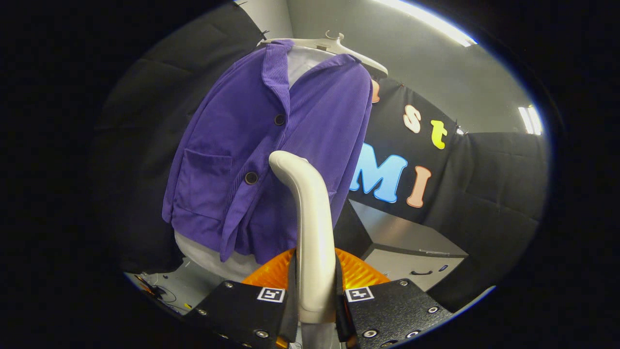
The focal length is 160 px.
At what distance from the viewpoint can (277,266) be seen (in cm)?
9.3

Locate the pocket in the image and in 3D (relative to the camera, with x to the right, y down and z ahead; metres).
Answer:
[206,179], at (-0.200, -0.003, 0.244)

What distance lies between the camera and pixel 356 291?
5.9 cm

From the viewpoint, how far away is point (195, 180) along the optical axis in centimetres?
24.0

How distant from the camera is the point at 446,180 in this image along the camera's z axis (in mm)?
831

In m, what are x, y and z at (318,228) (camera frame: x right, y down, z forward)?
(0.003, 0.041, 0.115)

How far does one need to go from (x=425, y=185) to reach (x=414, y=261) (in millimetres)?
739

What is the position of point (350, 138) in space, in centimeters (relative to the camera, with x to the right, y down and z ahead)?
(6.7, -9.1, 28.3)

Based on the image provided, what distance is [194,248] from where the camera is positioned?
0.249m

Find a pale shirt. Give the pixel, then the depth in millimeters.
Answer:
(213, 257), 252 millimeters

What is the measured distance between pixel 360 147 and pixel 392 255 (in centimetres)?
27.2

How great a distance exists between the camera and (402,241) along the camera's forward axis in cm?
32.2

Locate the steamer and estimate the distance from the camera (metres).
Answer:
(310, 232), 0.113 metres

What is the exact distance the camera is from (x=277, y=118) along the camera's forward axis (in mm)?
245

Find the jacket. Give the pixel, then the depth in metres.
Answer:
(242,160), 0.250 metres

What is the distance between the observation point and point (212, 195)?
0.798 ft

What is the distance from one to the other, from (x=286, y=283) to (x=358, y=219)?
0.333m

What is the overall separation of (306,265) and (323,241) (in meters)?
0.025

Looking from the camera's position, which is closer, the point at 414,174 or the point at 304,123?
the point at 304,123

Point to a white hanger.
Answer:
(339, 46)

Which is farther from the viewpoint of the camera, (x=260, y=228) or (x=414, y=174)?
(x=414, y=174)

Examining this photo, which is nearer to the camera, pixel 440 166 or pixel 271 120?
pixel 271 120
